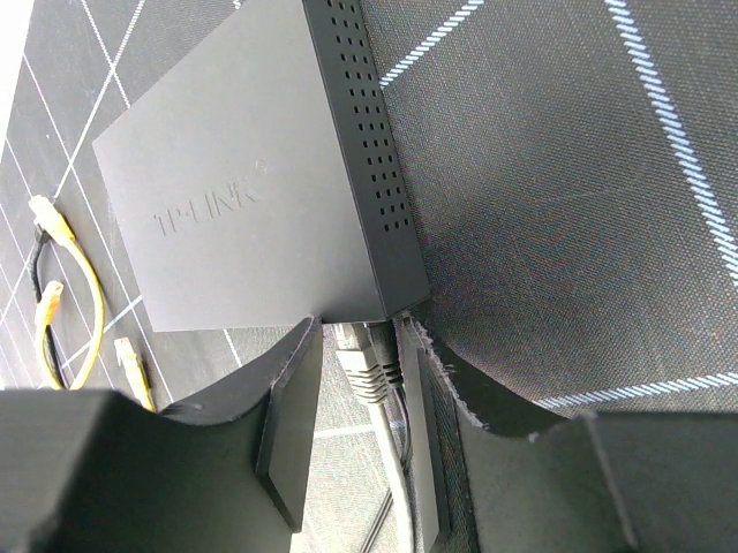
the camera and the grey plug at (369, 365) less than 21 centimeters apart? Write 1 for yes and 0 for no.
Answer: 1
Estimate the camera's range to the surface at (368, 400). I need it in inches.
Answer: about 6.1 inches
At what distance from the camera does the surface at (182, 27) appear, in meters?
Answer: about 0.192 meters
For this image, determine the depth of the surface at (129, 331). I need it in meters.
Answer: about 0.321 meters
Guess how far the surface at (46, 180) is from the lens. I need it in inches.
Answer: about 13.7 inches
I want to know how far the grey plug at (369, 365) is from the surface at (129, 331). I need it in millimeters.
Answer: about 243 millimeters
